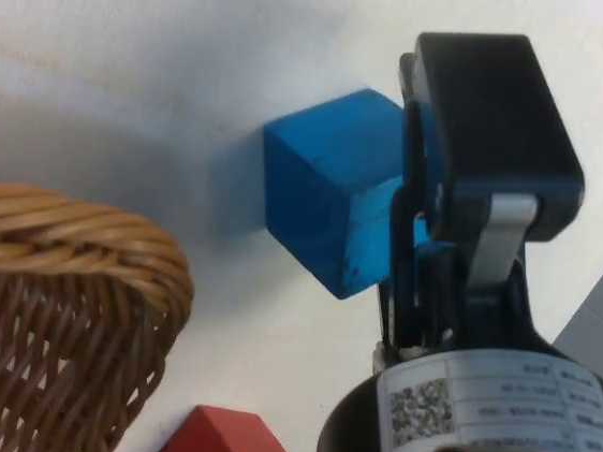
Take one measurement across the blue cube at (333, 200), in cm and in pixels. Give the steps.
True size ≈ 7.0 cm
Edges: (333, 101), (333, 293)
Apparent size = 293 − 101 = 192 px
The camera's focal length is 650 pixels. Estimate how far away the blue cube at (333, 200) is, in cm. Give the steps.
Depth = focal length × true size / apparent size = 650 × 7.0 / 192 = 23.7 cm
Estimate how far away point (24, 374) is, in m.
0.184
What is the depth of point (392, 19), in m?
0.237
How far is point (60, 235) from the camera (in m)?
0.127
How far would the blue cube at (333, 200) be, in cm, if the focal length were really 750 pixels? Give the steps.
Depth = focal length × true size / apparent size = 750 × 7.0 / 192 = 27.3 cm
